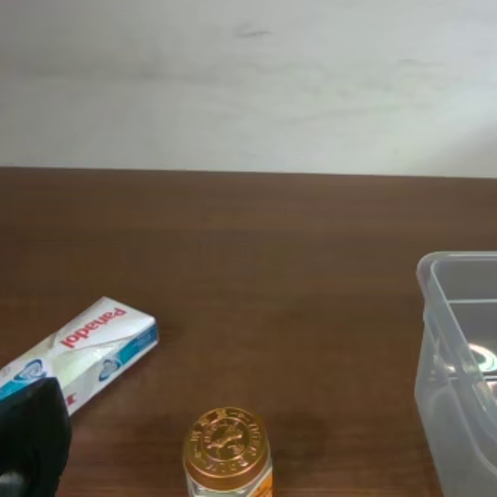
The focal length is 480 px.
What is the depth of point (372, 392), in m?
0.32
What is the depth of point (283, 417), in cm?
29.9
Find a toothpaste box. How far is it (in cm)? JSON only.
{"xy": [104, 340], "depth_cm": 31.1}
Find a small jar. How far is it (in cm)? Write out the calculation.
Location: (225, 454)
Endpoints: (184, 451), (269, 451)
Apparent size = 269 - 184 = 85 px
Physical size: about 4.0 cm
Distance = focal length * physical size / apparent size = 480 * 4.0 / 85 = 22.6 cm
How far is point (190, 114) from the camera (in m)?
0.61
